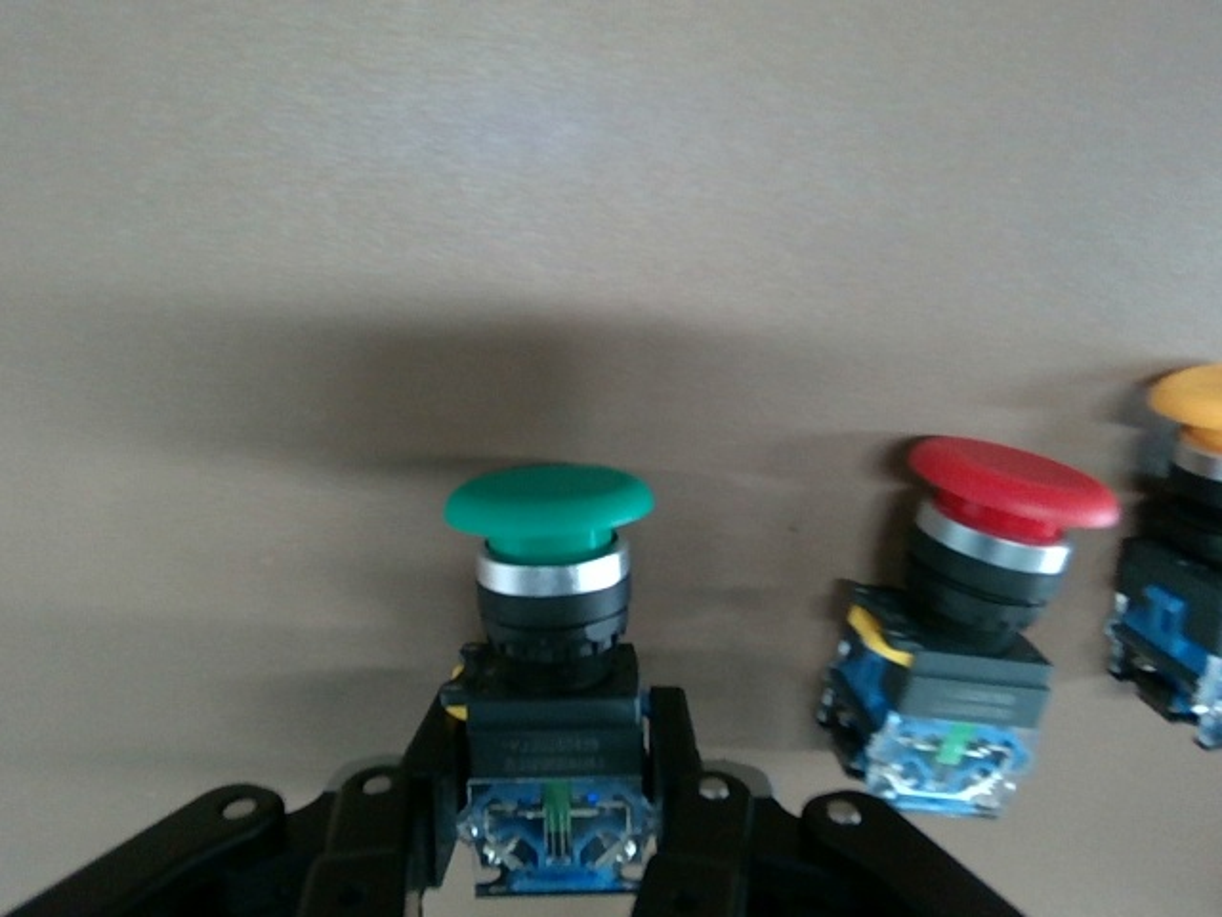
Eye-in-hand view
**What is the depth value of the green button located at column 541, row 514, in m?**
0.128 m

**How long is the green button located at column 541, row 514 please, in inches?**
1.4 in

